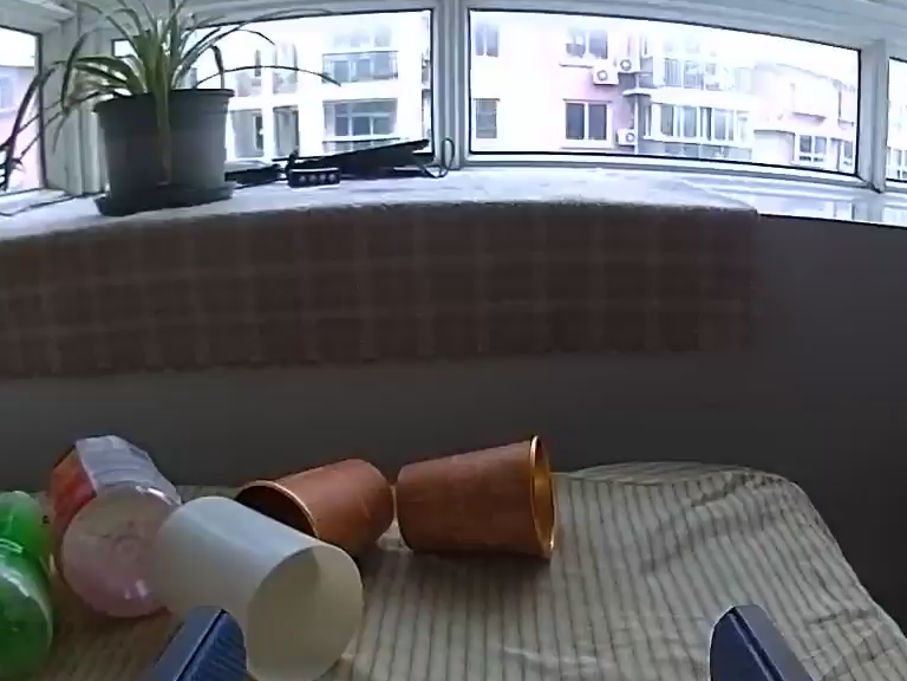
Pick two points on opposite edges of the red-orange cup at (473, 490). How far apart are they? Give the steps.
Actual size ≈ 5.6 cm
Edges: (467, 453), (483, 551)
Size in the image = √((483 − 467)² + (551 − 453)²) = 99 px
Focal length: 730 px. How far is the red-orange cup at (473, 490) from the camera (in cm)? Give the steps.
Distance = focal length × actual size / size in the image = 730 × 5.6 / 99 = 41.3 cm
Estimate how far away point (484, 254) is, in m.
0.578
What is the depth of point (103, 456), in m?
0.379
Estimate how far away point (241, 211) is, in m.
0.559
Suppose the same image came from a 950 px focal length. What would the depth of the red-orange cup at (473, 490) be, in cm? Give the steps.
Distance = focal length × actual size / size in the image = 950 × 5.6 / 99 = 53.7 cm
